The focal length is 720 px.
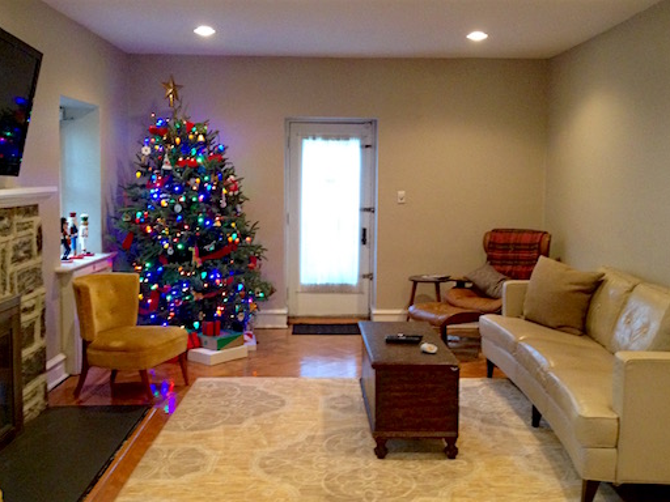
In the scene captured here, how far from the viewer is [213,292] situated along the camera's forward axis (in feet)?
18.7

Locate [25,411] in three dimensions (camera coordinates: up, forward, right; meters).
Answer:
(-0.91, 4.10, -1.77)

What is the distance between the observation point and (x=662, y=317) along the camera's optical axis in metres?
3.55

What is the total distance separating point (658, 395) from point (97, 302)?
3.39m

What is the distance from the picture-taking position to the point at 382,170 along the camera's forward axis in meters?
6.77

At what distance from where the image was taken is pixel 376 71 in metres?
6.69

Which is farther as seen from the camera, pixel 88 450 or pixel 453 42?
pixel 453 42

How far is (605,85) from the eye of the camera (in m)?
5.35

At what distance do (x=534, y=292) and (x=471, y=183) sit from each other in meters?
2.17

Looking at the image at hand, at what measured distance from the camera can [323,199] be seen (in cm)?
707

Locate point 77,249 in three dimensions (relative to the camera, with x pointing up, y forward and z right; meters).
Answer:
(0.02, 5.61, -2.01)

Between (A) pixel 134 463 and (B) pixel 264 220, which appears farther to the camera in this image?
(B) pixel 264 220

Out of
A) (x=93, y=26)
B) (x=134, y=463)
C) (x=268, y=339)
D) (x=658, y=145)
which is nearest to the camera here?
(x=134, y=463)

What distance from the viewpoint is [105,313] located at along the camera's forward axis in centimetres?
480

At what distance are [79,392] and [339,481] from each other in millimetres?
2058

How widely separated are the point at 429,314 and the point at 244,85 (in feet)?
9.02

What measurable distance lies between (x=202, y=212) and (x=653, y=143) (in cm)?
327

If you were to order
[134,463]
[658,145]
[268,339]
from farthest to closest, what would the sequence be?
[268,339], [658,145], [134,463]

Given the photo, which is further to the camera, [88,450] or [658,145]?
[658,145]

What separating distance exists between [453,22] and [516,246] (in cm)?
217

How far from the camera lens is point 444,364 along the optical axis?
3.66 metres

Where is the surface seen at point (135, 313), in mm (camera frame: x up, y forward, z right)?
(-432, 4992, -1387)

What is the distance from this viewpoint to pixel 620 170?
5.04 m
